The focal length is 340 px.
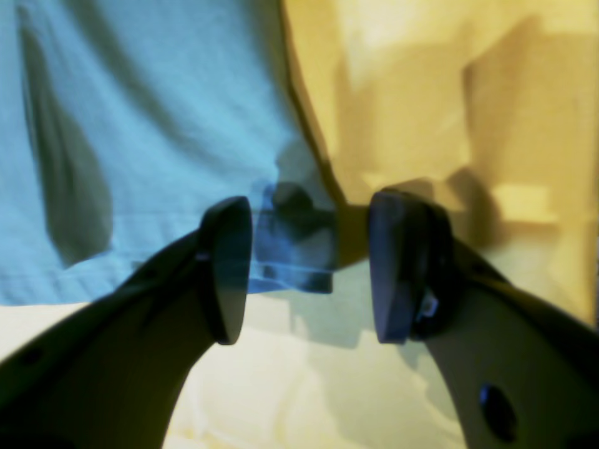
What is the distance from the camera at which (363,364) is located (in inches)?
5.64

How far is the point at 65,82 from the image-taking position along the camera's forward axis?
0.145m

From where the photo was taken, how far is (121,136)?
14.6cm

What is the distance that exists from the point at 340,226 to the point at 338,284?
0.025m

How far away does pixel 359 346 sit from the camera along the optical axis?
0.141m

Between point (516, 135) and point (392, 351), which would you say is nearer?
point (516, 135)

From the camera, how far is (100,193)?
159mm

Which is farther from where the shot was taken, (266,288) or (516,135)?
(266,288)

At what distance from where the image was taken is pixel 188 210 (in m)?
0.147

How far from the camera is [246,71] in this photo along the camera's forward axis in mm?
118

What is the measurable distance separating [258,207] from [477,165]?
0.078 metres

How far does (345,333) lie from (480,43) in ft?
0.371

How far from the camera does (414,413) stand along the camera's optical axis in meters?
0.141

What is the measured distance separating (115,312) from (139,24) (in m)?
0.108

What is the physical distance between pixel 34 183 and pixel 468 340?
197 millimetres

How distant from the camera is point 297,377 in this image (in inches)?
6.12

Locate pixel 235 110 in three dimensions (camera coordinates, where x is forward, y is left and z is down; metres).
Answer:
(0.125, 0.023, -0.041)

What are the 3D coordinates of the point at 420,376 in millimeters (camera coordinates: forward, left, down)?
(137, -50, 63)

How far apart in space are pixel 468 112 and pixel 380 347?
9.5 cm

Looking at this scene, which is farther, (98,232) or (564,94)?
(98,232)

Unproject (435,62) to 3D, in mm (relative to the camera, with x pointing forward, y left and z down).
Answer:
(99, -40, -48)
